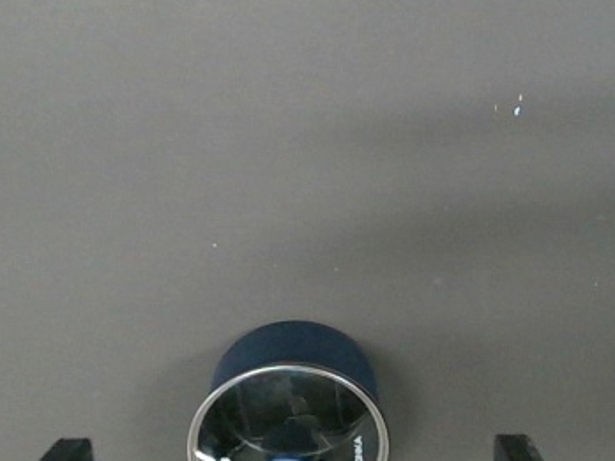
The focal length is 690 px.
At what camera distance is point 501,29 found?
1.777 ft

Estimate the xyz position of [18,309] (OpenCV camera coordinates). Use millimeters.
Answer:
(-266, 73, 644)

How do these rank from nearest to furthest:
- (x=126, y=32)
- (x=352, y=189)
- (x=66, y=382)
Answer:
(x=126, y=32) < (x=352, y=189) < (x=66, y=382)

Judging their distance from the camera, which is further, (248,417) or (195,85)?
(248,417)

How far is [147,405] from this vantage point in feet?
2.227

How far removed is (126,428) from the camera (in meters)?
0.689

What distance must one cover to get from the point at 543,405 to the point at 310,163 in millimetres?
337

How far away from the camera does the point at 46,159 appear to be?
23.29 inches

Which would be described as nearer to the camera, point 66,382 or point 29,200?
point 29,200

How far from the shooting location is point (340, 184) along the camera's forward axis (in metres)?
0.593

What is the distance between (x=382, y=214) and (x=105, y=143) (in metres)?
0.245

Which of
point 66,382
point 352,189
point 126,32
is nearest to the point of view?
point 126,32

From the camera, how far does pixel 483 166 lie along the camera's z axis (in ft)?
1.913

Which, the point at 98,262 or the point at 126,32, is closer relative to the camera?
the point at 126,32

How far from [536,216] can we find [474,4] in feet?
0.630

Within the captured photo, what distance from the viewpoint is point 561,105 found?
1.845 ft

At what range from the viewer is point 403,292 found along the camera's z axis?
62.8 cm

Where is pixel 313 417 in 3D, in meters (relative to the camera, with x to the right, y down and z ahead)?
(0.006, 0.170, 0.625)

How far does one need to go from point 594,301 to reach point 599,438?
15.8 centimetres

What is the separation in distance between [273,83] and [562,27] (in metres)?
0.239

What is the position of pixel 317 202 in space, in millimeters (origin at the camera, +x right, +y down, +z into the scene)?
(9, -25, 599)

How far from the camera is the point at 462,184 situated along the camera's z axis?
590 mm

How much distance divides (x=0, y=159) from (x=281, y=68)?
25.3 cm
